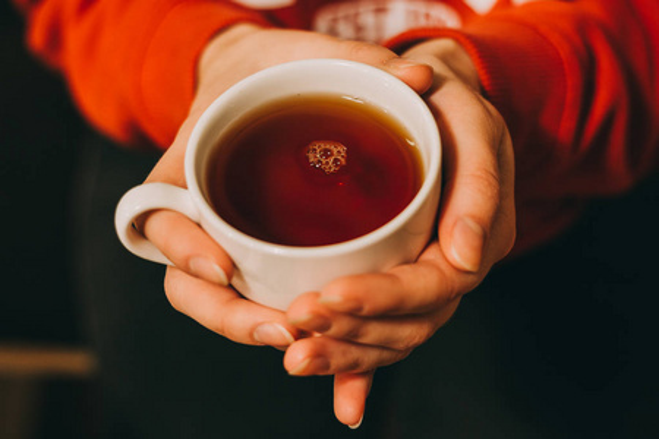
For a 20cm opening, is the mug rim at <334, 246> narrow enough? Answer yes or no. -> Yes.
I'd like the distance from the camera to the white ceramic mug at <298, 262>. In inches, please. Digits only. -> 11.8
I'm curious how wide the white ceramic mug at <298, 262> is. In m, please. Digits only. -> 0.080
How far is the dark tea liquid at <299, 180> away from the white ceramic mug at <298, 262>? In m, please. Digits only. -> 0.063
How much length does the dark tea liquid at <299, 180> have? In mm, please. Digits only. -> 88
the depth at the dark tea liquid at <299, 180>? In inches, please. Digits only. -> 14.0
